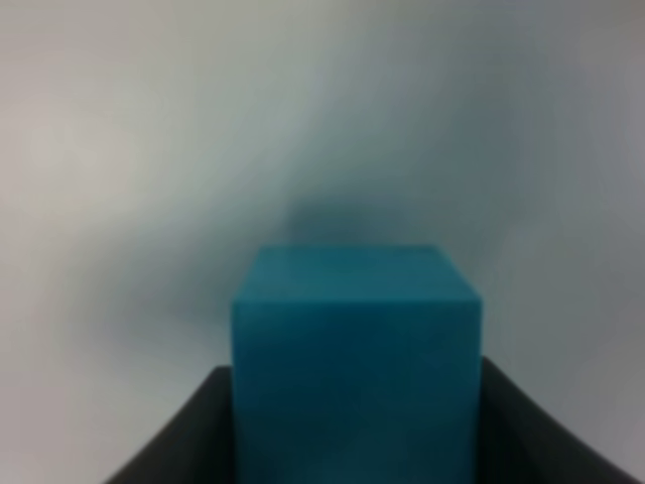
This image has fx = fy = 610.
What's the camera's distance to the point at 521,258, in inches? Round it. Estimated at 6 in.
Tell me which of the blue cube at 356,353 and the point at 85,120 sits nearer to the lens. The blue cube at 356,353, by the look of it.
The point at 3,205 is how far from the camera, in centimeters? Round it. It's roughly 13 cm from the lens.
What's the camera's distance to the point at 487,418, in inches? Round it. Around 4 in.
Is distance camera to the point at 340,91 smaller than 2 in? no
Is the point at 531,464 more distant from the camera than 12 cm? no
